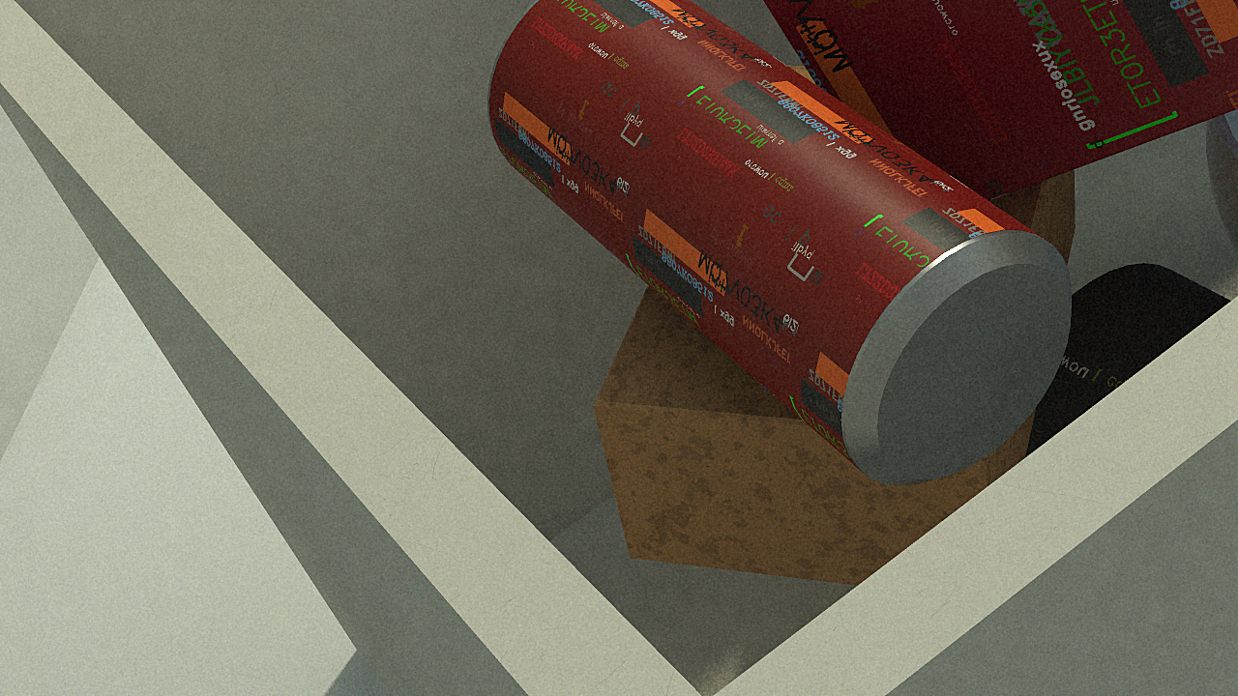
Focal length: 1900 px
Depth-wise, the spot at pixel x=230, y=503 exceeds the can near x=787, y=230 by 27 cm.
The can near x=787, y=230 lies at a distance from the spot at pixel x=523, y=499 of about 21 cm.
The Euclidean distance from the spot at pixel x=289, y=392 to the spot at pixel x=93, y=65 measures 18 cm.
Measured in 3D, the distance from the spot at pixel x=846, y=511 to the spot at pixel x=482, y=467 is 16 cm.
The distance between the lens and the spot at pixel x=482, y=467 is 52 cm.
